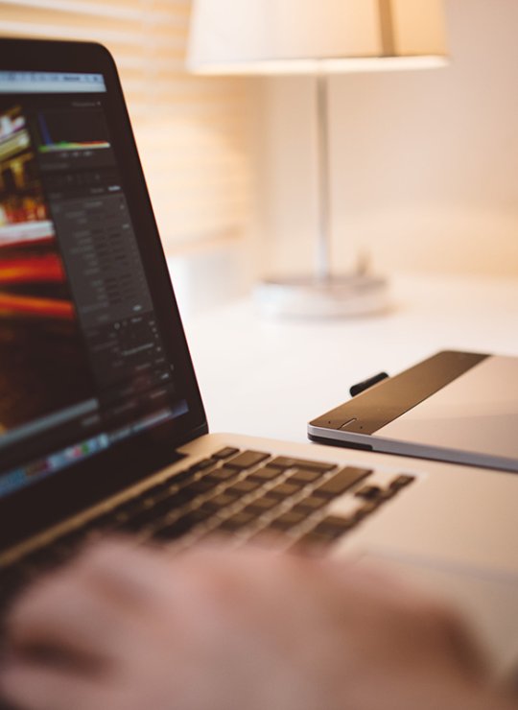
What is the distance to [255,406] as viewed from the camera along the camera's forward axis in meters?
0.98

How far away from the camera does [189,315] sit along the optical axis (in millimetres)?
1702

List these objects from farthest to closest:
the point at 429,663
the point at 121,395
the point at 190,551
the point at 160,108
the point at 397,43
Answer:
the point at 160,108 → the point at 397,43 → the point at 121,395 → the point at 190,551 → the point at 429,663

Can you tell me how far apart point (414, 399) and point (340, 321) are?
0.55 meters

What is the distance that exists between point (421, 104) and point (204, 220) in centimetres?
50

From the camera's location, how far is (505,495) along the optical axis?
631 millimetres

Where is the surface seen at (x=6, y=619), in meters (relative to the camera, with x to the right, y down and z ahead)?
(-0.12, 0.13, 0.45)

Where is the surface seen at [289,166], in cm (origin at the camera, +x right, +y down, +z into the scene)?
(7, -42, 204)

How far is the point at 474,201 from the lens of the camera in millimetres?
1812

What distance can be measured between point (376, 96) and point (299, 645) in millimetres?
1643

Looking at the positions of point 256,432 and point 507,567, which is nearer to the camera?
point 507,567

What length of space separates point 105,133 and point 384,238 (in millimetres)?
1298

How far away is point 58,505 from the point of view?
1.91 ft

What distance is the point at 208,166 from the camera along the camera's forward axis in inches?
76.2

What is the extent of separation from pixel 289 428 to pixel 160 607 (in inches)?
20.4

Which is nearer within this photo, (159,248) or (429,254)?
(159,248)

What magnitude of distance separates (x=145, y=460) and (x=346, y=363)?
0.53 meters

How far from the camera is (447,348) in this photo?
120 centimetres

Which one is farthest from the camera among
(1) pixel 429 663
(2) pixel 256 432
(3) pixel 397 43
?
(3) pixel 397 43

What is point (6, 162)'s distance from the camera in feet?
1.99

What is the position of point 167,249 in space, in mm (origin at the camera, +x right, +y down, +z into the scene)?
(-184, -211, 1839)

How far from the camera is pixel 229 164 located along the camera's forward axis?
2.01m

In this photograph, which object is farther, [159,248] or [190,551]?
[159,248]
